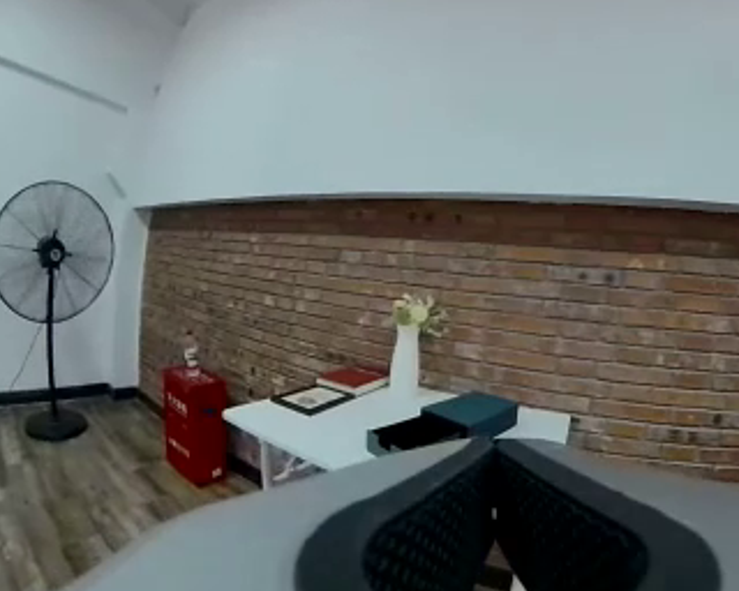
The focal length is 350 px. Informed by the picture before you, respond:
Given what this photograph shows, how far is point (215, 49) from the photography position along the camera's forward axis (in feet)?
6.680

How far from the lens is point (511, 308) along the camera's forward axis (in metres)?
1.059

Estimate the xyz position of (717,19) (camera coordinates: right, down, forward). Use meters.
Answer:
(1.000, -0.884, 0.526)

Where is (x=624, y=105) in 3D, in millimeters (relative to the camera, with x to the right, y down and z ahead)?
(700, -562, 731)

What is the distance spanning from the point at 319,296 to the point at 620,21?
5.032 ft

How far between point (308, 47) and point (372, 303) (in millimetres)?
1255

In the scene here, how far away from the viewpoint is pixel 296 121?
4.866 feet

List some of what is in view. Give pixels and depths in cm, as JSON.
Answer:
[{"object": "box", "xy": [451, 412], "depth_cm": 82.2}]

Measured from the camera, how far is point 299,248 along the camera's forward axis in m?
1.621

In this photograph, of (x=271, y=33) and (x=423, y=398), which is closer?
(x=423, y=398)

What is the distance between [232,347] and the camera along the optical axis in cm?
189.4

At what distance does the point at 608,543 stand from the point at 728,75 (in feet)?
4.171

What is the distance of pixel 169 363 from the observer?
2329 millimetres

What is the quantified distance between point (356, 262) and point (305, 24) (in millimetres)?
1259

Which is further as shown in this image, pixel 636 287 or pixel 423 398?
pixel 423 398

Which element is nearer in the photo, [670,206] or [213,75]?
[670,206]

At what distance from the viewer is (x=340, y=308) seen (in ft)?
4.811

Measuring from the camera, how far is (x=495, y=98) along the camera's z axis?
38.07 inches
